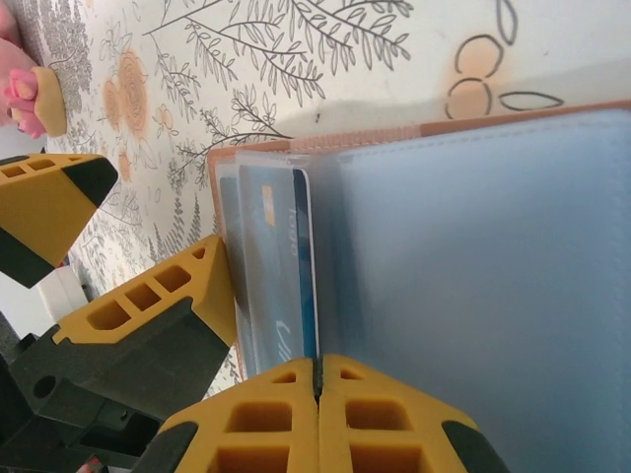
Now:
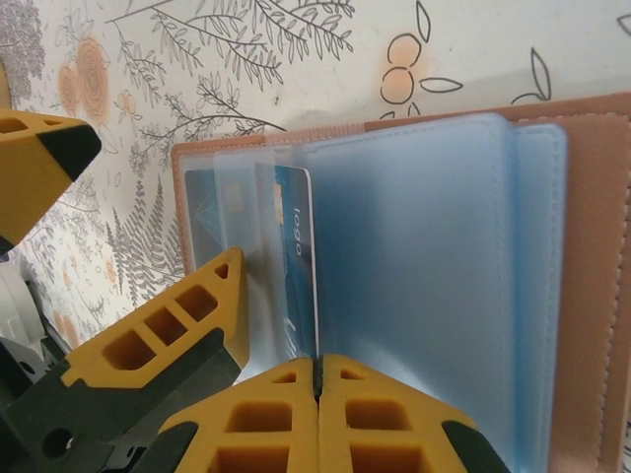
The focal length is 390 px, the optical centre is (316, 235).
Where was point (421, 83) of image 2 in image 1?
[501, 98]
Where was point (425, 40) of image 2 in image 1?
[508, 43]
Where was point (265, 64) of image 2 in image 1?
[305, 76]
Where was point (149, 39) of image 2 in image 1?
[184, 51]
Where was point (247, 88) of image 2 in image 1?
[285, 103]
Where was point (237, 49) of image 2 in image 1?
[273, 60]
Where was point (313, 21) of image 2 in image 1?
[360, 23]
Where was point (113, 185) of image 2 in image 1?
[154, 201]
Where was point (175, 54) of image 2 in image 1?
[209, 66]
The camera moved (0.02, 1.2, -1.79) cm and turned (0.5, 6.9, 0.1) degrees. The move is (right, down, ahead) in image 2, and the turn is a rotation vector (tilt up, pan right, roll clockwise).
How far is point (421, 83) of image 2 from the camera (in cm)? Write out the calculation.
Match in image 1: (501, 98)
Lens distortion: small
Corrected for the turn = (501, 98) rotated by (-0.5, -6.9, -0.1) degrees = (446, 108)
Disparity in x = 446 - 421 = 25 px
Pixels from centre = 446 - 316 = 130 px
Depth = (focal length · move right - pixels from centre · move ahead) / disparity = (390 · 0.02 - 130 · (-1.79)) / 25 = (7.8 - (-232.7)) / 25 = 240.5 / 25 = 9.6 cm
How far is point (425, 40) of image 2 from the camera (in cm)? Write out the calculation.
Match in image 1: (508, 43)
Lens distortion: small
Corrected for the turn = (508, 43) rotated by (-0.5, -6.9, -0.1) degrees = (452, 56)
Disparity in x = 452 - 425 = 27 px
Pixels from centre = 452 - 316 = 136 px
Depth = (focal length · move right - pixels from centre · move ahead) / disparity = (390 · 0.02 - 136 · (-1.79)) / 27 = (7.8 - (-243.44)) / 27 = 251.24 / 27 = 9.3 cm
